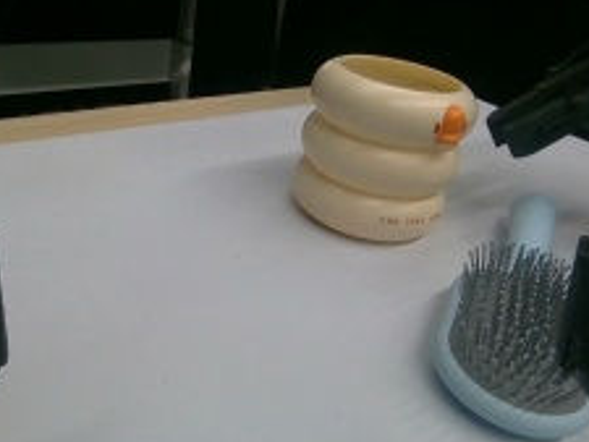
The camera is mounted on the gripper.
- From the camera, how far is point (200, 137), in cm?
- Approx. 47.5 cm
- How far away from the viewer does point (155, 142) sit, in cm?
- Approx. 44.7 cm
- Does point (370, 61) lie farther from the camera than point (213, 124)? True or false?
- False
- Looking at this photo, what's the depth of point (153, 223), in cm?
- Approx. 34.2 cm
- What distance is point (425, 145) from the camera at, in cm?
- Approx. 33.7 cm
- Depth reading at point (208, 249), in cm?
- Approx. 33.0 cm
